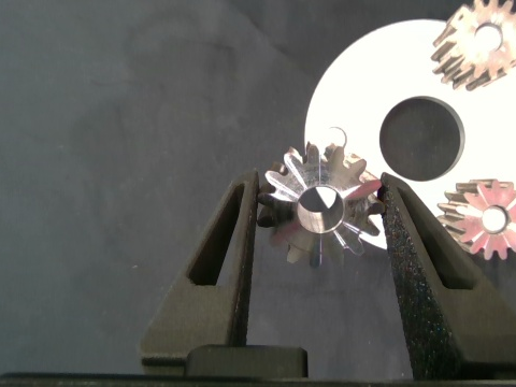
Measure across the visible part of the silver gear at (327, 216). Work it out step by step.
Real size ≈ 3.5 cm
Opposite edges: (320, 151), (332, 257)
Size in the image = √((332 - 320)² + (257 - 151)²) = 107 px
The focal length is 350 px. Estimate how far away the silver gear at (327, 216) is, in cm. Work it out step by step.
Distance from the camera = focal length × real size / size in the image = 350 × 3.5 / 107 = 11.4 cm
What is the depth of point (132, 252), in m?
0.22
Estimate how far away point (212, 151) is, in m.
0.22
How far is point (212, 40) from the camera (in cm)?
21.4
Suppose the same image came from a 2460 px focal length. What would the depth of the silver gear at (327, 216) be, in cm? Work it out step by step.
Distance from the camera = focal length × real size / size in the image = 2460 × 3.5 / 107 = 80.5 cm
